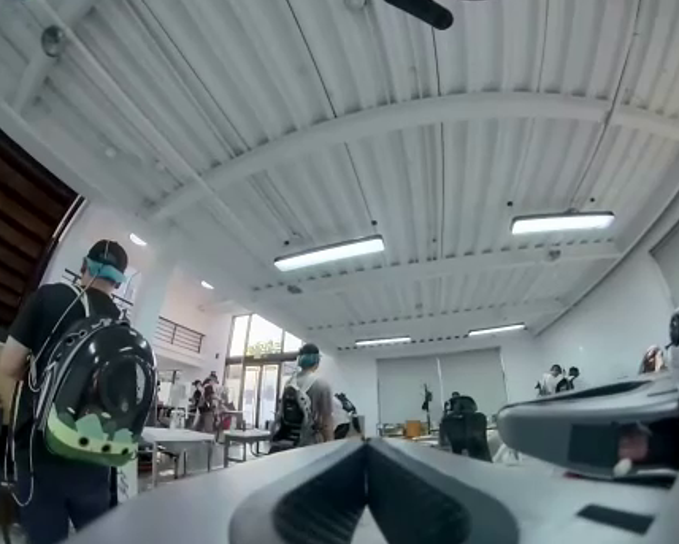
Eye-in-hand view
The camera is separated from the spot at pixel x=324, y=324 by 485 centimeters.
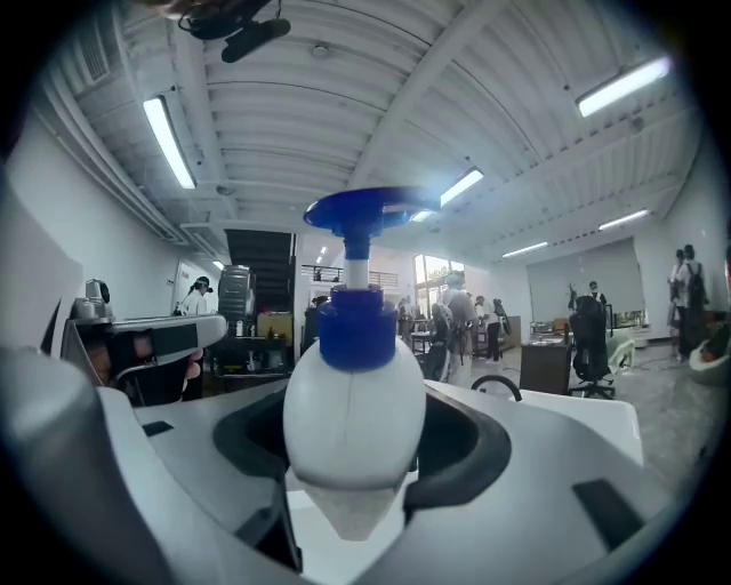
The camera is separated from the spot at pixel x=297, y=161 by 164 centimeters.
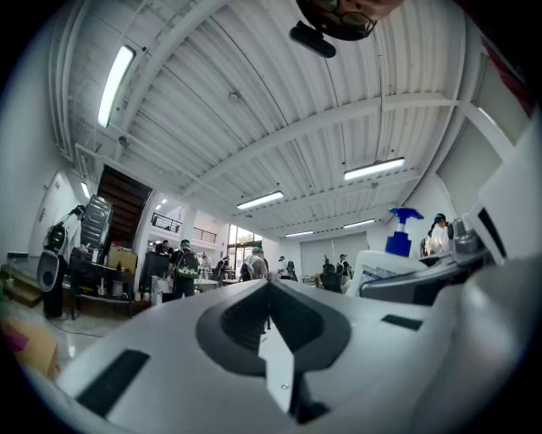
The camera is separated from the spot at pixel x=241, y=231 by 539 centimeters.
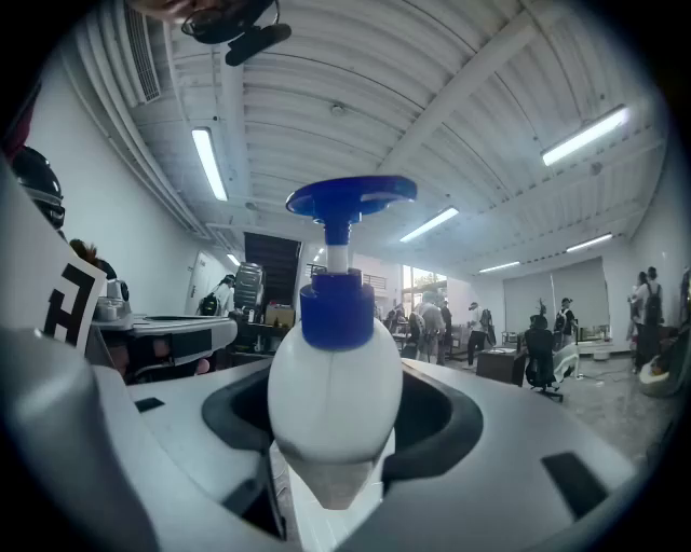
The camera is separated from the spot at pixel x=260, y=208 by 266 centimeters.
